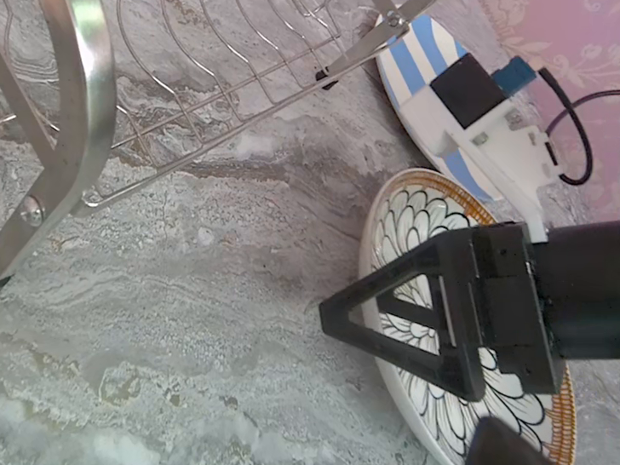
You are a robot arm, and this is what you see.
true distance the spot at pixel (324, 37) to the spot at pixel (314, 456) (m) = 0.313
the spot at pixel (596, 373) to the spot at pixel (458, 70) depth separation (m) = 0.295
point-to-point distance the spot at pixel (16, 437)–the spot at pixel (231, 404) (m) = 0.112
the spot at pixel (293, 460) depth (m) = 0.329
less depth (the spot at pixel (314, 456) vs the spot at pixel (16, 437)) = spot at pixel (16, 437)
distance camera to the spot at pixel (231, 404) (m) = 0.312
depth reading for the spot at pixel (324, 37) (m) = 0.497
